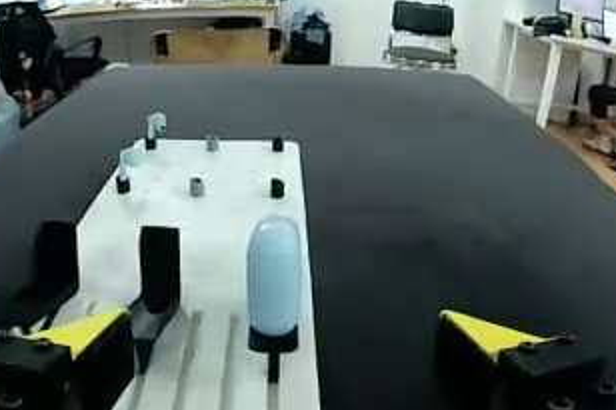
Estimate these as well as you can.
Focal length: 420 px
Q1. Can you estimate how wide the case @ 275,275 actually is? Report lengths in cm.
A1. 2.2 cm

